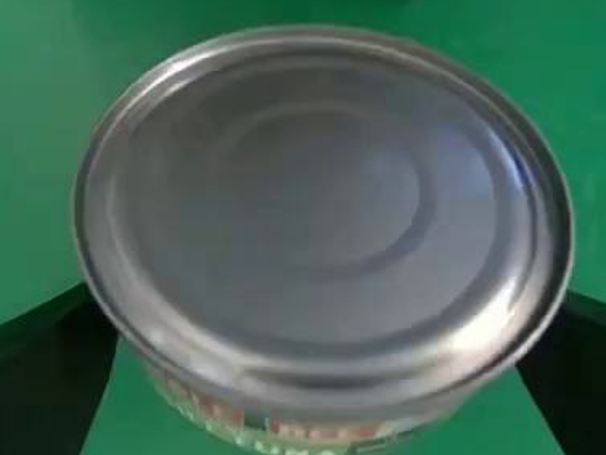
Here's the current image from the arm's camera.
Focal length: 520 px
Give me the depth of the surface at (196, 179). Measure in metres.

0.095 metres

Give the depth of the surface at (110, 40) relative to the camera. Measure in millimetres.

145 millimetres

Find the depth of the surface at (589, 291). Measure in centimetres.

15.9 centimetres

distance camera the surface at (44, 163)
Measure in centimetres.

14.2 centimetres

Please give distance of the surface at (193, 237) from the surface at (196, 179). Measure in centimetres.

1.1 centimetres

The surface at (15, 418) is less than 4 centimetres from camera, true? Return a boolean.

False

